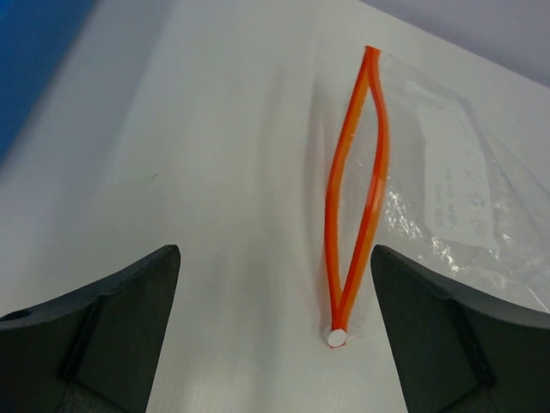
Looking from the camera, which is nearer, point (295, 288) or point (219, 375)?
point (219, 375)

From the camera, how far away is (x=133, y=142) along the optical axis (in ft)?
0.885

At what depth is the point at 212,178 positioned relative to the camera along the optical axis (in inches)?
11.14

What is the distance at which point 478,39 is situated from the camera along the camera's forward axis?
0.462 meters

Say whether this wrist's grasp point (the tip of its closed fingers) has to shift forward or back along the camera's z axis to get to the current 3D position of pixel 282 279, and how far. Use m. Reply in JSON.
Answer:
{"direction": "forward", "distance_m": 0.126}

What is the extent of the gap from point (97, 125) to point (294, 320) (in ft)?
0.721

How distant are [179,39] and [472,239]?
36.4 cm

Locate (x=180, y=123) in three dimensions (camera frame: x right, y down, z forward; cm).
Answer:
(-8.5, -7.5, 28.9)

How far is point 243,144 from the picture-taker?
0.995ft

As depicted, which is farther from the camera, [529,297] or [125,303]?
[529,297]

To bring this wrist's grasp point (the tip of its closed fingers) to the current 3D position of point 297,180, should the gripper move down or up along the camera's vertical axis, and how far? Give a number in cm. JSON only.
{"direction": "up", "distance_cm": 4.7}

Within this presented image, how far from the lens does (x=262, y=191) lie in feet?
0.968

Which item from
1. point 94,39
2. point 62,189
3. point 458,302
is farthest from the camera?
point 94,39

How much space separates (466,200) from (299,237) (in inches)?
8.47

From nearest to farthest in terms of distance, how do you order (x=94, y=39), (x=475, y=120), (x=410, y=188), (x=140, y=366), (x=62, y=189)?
(x=140, y=366), (x=62, y=189), (x=94, y=39), (x=410, y=188), (x=475, y=120)

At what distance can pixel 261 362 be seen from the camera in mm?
249

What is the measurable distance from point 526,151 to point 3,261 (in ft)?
1.882

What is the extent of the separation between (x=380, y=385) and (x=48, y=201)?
11.44 inches

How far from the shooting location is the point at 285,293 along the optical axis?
10.73 inches

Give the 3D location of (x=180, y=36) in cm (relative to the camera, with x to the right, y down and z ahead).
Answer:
(-9.4, -16.5, 31.8)

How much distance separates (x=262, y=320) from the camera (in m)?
0.260

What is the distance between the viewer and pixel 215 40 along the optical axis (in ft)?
1.084

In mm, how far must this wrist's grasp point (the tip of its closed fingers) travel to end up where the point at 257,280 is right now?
125

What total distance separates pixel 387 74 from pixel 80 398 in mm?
422

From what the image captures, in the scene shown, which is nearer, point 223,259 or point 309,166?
point 223,259

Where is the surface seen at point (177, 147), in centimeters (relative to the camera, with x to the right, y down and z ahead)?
(-8.4, -5.2, 28.1)

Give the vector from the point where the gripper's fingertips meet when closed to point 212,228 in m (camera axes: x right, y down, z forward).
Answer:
(-0.051, -0.005, 0.120)
